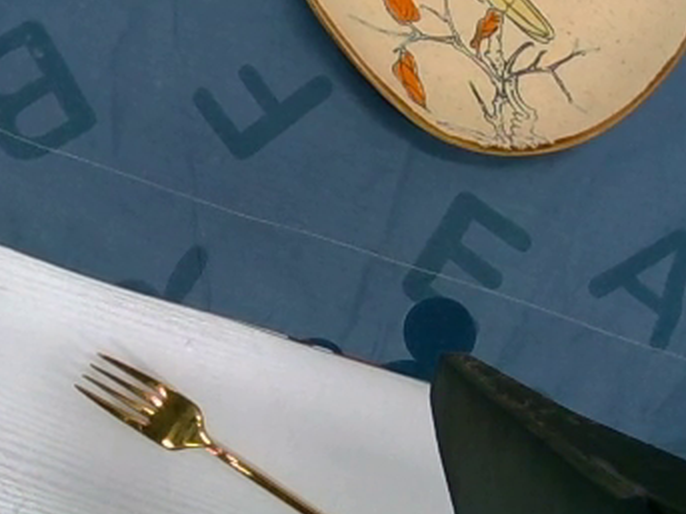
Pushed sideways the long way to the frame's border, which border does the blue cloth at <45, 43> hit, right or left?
Right
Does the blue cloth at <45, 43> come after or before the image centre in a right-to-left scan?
After
